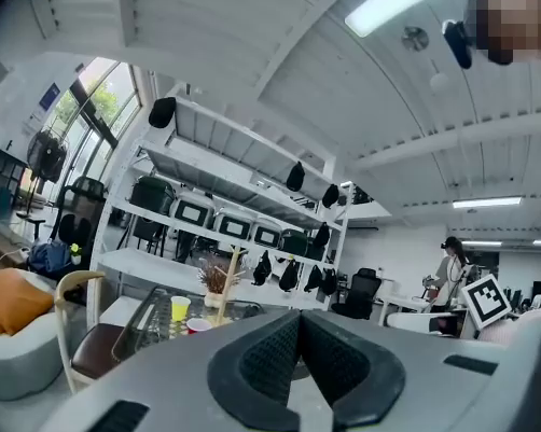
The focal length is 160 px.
Which sits further from the lens, the spot at 286,140 or the spot at 411,163? Reply in plain English. Answer: The spot at 286,140, I'd say.
Quick one: the spot at 364,149 nearer the lens than the spot at 283,249? Write 1 for yes and 0 for no. Answer: 0
If I'm looking through this camera, how far away is the spot at 366,199? Reply in plain English. Answer: About 4.33 meters.
How much distance separates the camera from the spot at 334,89? Reply in plain English. Answer: Its depth is about 1.56 meters.
Is the spot at 230,230 out past 1.8 meters from the camera? Write 1 for yes and 0 for no. Answer: 0
How far are the spot at 334,89 and the spot at 411,163 from each other? Reply in plain English. Answer: approx 1.69 meters
